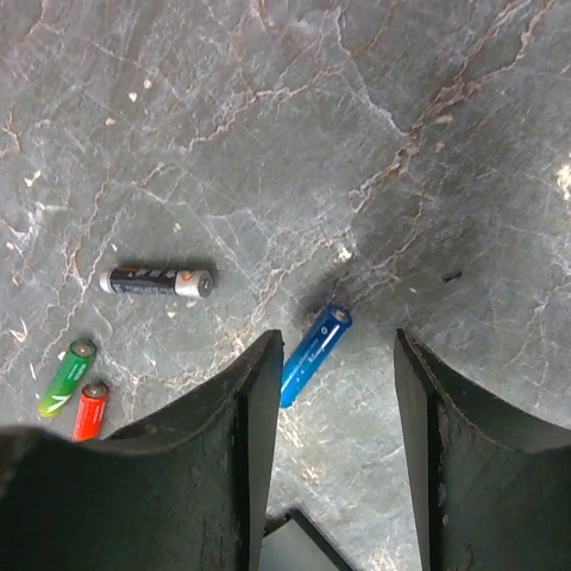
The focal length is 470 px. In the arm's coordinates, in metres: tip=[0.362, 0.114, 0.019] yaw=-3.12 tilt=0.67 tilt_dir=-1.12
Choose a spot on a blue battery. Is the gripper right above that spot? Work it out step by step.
Blue battery: pixel (334, 320)
Going straight down, the gripper lands at: (338, 341)
Error right in the picture: about -0.001 m
Error up in the picture: about 0.007 m
Picture right, in the arm's axes = (cos(yaw), sin(yaw)) = (cos(-3.12), sin(-3.12)) = (-1.000, -0.022)
Picture up, in the arm's axes = (-sin(yaw), cos(yaw)) = (0.022, -1.000)
Move = error right * picture right + error up * picture up = -0.001 * (-1.000, -0.022) + 0.007 * (0.022, -1.000) = (0.001, -0.007) m
Goal = tip + move = (0.362, 0.114) + (0.001, -0.007) = (0.363, 0.107) m
Distance to move = sqrt(0.001^2 + (-0.007)^2) = 0.007 m
Lined up (within 0.02 m)? 0.007 < 0.02, so yes
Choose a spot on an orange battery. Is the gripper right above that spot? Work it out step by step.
Orange battery: pixel (93, 399)
Going straight down, the gripper lands at: (338, 341)
Error right in the picture: about -0.107 m
Error up in the picture: about -0.039 m
Picture right, in the arm's axes = (cos(yaw), sin(yaw)) = (cos(-3.12), sin(-3.12)) = (-1.000, -0.022)
Picture up, in the arm's axes = (-sin(yaw), cos(yaw)) = (0.022, -1.000)
Move = error right * picture right + error up * picture up = -0.107 * (-1.000, -0.022) + (-0.039) * (0.022, -1.000) = (0.106, 0.041) m
Goal = tip + move = (0.362, 0.114) + (0.106, 0.041) = (0.468, 0.155) m
Distance to move = sqrt(0.106^2 + 0.041^2) = 0.114 m
Lined up (within 0.02 m)? 0.114 >= 0.02, so no
